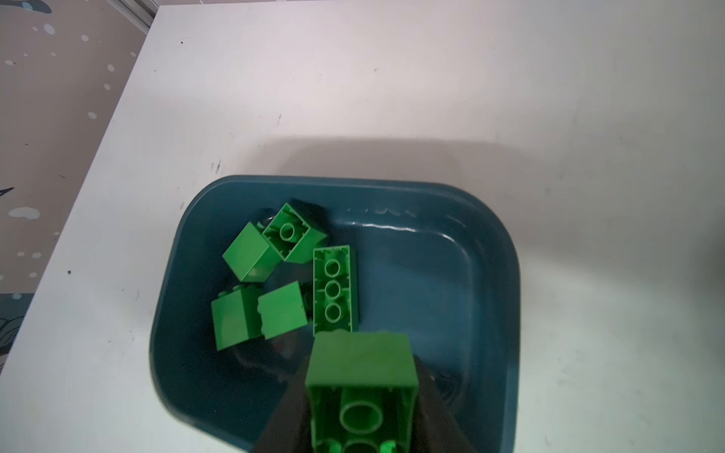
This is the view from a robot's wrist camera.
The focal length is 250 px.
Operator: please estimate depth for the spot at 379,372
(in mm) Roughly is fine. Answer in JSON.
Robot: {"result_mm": 73}
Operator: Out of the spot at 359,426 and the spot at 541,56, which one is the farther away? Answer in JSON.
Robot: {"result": "spot at 541,56"}
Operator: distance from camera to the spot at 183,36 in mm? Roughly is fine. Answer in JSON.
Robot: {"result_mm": 369}
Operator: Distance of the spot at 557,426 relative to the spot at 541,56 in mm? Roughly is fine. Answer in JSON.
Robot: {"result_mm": 264}
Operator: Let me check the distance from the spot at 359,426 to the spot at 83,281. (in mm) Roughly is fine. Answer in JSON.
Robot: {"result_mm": 433}
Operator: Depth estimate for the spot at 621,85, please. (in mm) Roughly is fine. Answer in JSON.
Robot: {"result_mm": 196}
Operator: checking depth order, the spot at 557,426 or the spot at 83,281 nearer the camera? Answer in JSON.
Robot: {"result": "spot at 557,426"}
